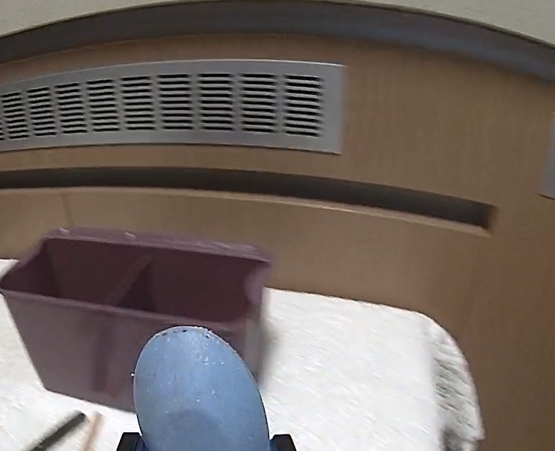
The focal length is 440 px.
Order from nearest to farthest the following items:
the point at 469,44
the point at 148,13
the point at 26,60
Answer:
1. the point at 469,44
2. the point at 148,13
3. the point at 26,60

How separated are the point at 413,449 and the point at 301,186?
249 millimetres

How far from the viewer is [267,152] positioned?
0.40 meters

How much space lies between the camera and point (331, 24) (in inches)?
13.32

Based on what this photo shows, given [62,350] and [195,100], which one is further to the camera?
[195,100]

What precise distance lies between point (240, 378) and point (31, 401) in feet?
0.94

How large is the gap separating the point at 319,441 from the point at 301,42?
0.31 meters

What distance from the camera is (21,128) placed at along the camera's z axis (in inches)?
16.42

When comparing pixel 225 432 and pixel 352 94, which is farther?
pixel 352 94

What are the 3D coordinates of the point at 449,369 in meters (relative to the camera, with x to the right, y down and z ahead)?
(0.187, 0.141, 0.428)

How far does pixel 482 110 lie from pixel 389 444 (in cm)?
28.0

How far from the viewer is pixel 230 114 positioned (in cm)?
38.7

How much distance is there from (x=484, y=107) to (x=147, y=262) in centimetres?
30.7

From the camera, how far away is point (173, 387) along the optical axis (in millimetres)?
99

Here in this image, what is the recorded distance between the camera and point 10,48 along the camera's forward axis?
0.38 metres

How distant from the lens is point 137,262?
0.32 metres

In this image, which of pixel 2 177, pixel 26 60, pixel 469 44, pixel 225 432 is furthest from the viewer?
pixel 2 177

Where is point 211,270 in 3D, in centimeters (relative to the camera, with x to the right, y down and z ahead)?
(-4.7, 3.2, 31.2)

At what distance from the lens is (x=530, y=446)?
494 mm

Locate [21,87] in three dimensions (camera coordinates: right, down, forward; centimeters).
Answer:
(-25.5, -16.1, 39.5)

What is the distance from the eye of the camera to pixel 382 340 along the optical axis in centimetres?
38.9

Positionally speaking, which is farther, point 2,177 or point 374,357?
point 2,177

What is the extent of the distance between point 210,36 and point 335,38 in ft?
0.34
